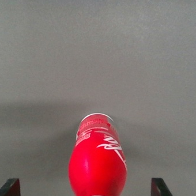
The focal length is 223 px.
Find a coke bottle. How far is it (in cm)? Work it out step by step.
Position in the image: (97, 175)
Edge pixels: (68, 178), (126, 178)
Size in pixels = 126 - 68 = 58 px
Actual size ≈ 4.2 cm
Distance from the camera = focal length · actual size / size in pixels = 223 · 4.2 / 58 = 16.1 cm
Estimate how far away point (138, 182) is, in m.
0.31
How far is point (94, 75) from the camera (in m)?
0.28
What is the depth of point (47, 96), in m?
0.28
